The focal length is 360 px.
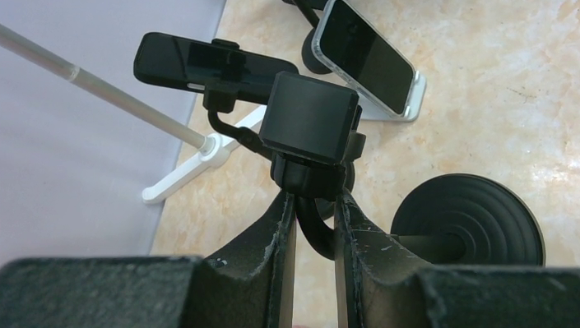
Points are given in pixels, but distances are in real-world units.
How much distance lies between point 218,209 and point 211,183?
57mm

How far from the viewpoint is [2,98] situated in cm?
56.2

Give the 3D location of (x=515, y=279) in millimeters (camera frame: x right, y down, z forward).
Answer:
(21, 11, 32)

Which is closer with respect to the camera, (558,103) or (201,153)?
(558,103)

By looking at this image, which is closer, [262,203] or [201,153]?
[262,203]

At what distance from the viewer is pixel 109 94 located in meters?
0.498

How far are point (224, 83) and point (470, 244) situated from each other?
0.236m

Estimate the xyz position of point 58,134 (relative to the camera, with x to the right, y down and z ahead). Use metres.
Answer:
(-0.384, -0.050, 0.615)

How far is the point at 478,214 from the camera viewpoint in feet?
0.836

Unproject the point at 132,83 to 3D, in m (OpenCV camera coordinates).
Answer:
(-0.311, -0.160, 0.720)

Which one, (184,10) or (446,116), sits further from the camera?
(184,10)

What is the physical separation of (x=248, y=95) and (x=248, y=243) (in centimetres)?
24.0

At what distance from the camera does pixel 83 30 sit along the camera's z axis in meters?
0.659

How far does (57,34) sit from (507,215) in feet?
2.363

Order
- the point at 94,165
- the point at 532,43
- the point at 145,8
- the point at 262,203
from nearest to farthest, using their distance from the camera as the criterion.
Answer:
the point at 532,43 → the point at 262,203 → the point at 94,165 → the point at 145,8

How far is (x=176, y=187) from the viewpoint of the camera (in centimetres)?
68.1

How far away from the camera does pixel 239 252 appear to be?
0.084m

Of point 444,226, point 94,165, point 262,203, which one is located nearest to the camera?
point 444,226

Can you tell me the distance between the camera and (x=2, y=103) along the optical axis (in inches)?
22.10

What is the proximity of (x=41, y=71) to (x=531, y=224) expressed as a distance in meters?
0.708

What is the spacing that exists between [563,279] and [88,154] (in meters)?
0.724

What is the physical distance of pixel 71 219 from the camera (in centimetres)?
61.6

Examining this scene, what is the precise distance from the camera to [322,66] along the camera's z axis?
1.814 feet
